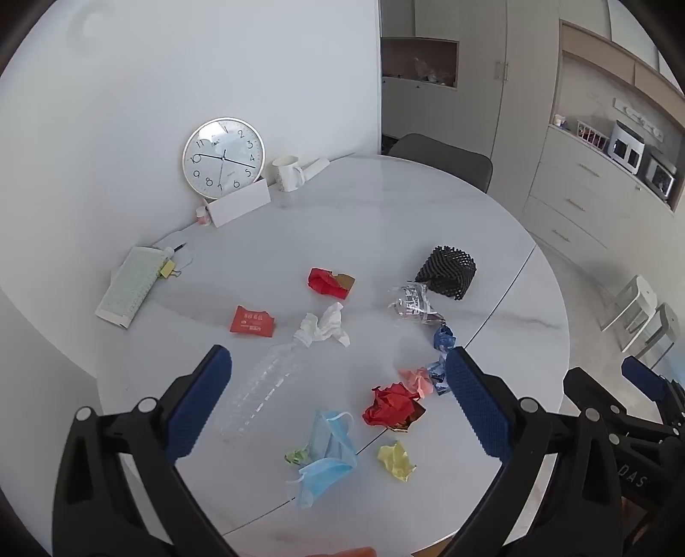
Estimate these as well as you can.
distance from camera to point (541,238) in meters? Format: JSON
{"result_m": 1.665}

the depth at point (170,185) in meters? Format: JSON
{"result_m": 0.630}

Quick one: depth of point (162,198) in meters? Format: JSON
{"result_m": 0.631}

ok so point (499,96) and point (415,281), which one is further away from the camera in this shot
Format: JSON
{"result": "point (499,96)"}

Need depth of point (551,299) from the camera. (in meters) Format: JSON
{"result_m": 0.474}

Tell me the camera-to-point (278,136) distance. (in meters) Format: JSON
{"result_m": 0.779}

